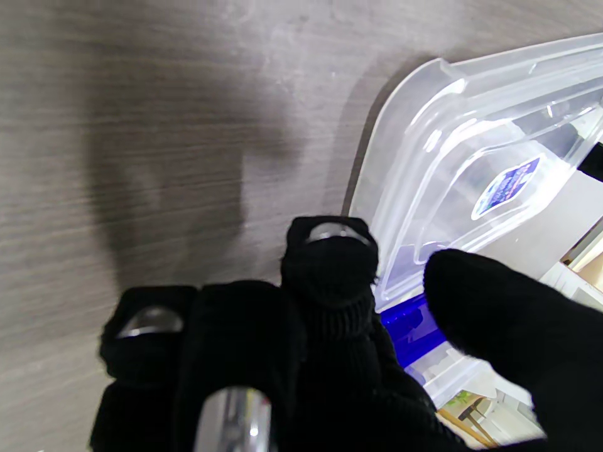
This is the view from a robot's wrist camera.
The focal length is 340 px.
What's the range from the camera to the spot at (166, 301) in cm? 6.3 cm
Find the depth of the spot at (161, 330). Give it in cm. 6.0 cm
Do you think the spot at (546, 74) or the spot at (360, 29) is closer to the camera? the spot at (360, 29)
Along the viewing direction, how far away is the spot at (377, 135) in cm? 12.0 cm
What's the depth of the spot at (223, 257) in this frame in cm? 11.8 cm
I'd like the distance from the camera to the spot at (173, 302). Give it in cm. 6.3 cm
